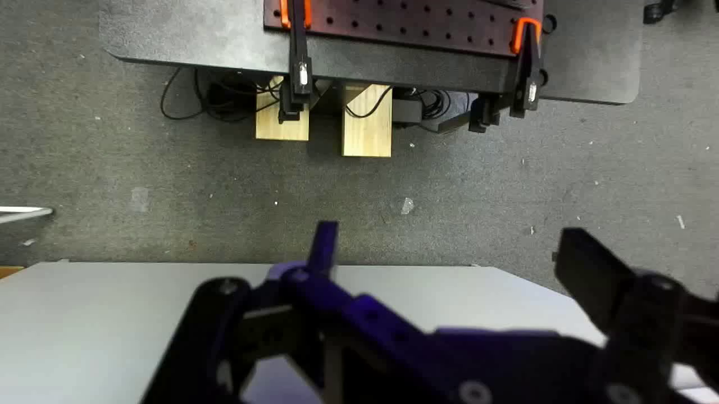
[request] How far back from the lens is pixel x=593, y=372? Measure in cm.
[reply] It's 7.7 cm away.
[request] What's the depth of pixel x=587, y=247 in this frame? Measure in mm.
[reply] Its depth is about 139 mm.
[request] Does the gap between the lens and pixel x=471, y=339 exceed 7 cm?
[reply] yes
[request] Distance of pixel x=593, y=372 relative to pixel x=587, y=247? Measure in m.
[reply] Just about 0.072 m.
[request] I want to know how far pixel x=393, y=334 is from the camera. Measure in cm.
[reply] About 8.6 cm from the camera.
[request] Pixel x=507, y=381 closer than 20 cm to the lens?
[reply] yes
